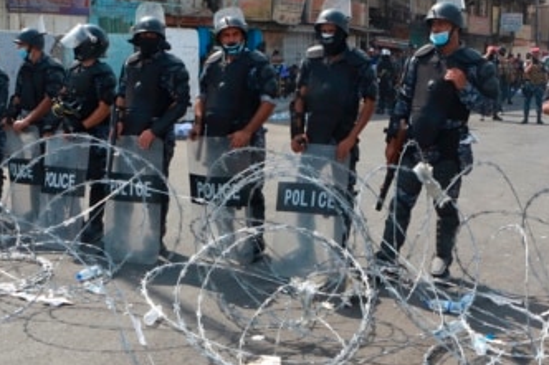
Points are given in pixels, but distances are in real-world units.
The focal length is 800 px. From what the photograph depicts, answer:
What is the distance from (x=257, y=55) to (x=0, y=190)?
10.5ft

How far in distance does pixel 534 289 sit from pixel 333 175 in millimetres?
1679

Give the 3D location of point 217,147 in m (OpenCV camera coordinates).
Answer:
(-0.43, -0.27, 6.12)

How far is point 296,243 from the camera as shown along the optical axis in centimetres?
562

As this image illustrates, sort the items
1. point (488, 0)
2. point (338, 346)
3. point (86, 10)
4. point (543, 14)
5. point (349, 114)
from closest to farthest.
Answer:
1. point (338, 346)
2. point (349, 114)
3. point (86, 10)
4. point (488, 0)
5. point (543, 14)

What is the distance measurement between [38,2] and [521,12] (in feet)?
148

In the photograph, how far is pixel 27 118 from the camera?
721 cm

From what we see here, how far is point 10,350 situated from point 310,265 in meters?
2.08

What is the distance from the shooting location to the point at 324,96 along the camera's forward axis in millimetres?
5743

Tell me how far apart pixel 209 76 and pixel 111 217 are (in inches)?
52.8

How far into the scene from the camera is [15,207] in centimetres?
730

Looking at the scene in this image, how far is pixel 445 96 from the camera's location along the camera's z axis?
5.44 meters

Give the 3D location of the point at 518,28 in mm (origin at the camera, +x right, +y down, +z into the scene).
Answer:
(15084, -9513, 49137)

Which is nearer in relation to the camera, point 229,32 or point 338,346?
point 338,346

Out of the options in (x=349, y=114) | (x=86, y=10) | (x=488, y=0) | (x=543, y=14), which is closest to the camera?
(x=349, y=114)

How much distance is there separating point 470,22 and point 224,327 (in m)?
42.6

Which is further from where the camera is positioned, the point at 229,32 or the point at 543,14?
the point at 543,14

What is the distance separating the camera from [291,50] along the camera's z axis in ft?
95.9

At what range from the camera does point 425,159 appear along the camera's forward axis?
5566 millimetres

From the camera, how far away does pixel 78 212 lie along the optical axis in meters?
6.87

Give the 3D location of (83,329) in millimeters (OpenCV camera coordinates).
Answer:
(-1132, 870, 4825)

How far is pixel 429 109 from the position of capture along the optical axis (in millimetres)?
5476

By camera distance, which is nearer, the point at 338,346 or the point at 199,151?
the point at 338,346
